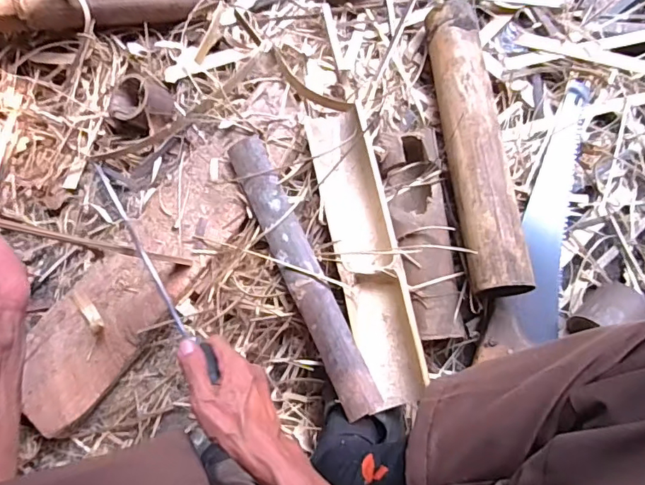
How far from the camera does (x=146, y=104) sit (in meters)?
0.748

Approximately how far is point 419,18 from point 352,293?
469 millimetres

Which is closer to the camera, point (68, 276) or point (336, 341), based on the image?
point (336, 341)

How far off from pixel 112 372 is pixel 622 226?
749 mm

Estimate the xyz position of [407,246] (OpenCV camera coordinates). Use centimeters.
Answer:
(11.0, 0.5, 64.6)

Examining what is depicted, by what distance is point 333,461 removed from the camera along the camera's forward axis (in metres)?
0.579

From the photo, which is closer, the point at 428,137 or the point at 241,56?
the point at 428,137

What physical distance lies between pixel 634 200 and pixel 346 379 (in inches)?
20.12

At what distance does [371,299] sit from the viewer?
2.133 feet

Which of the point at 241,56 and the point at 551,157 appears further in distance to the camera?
the point at 241,56

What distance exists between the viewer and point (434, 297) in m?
0.642

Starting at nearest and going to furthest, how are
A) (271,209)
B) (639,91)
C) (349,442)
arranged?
(349,442)
(271,209)
(639,91)

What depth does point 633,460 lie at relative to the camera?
13.62 inches

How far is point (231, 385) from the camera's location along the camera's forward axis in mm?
471

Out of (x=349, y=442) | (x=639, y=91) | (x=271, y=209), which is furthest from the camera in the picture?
(x=639, y=91)

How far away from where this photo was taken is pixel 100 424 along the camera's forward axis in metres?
0.679

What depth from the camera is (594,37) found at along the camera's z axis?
742 millimetres

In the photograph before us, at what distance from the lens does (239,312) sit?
0.676 metres

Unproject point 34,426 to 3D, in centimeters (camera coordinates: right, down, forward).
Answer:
(-35.6, 22.8, 63.9)

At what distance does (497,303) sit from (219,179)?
0.419m

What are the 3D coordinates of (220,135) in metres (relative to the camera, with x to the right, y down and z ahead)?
(-0.147, -0.154, 0.731)

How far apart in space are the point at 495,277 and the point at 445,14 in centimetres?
39.9

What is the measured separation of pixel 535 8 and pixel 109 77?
2.207 feet
